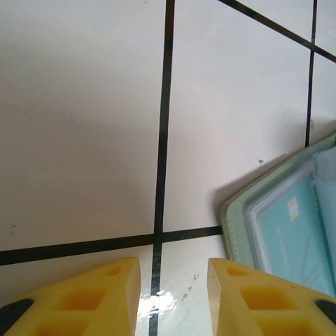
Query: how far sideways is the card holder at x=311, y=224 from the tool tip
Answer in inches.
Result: right by 3.0
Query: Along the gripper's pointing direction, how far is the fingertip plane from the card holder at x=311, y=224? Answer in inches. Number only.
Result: 2.1
